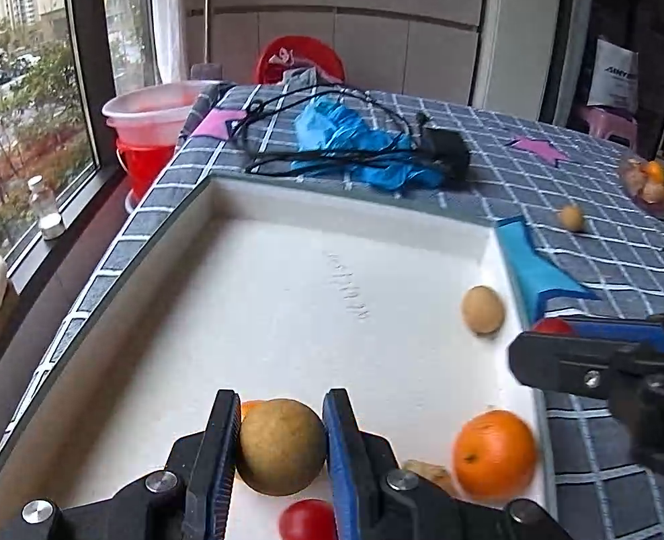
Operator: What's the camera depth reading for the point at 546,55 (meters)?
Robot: approx. 1.308 m
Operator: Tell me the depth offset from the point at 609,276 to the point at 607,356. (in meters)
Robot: approx. -0.198 m
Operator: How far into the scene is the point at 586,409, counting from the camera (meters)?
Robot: approx. 0.196 m
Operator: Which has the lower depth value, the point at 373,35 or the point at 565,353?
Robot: the point at 565,353
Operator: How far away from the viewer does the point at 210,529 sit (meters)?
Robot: approx. 0.063 m
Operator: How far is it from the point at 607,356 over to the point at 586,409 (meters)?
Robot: approx. 0.131 m
